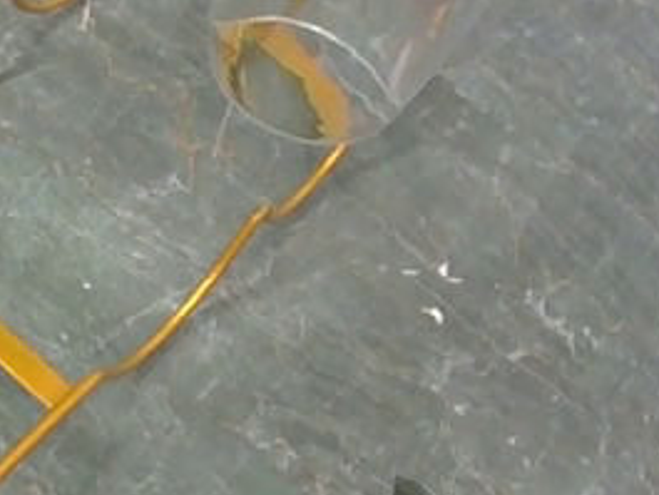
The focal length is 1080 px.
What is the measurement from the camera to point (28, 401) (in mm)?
399

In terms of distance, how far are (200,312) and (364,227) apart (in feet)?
0.310

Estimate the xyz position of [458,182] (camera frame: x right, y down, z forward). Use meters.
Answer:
(0.060, -0.029, 0.535)

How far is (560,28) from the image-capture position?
62.2 cm

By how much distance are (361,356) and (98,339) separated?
11.4cm

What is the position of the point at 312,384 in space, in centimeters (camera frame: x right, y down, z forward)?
(-0.8, 5.7, 44.6)

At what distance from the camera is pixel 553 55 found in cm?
60.8

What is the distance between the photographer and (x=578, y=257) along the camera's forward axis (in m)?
0.536

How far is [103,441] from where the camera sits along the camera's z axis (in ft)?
1.313

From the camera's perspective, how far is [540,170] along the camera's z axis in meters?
0.559

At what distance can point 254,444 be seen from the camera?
0.423 m

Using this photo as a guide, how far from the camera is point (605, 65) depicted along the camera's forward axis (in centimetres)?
61.8

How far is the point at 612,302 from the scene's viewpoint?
0.528m

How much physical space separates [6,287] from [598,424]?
26.3 cm

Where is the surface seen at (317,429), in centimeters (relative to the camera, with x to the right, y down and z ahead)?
(-0.6, 7.4, 43.6)
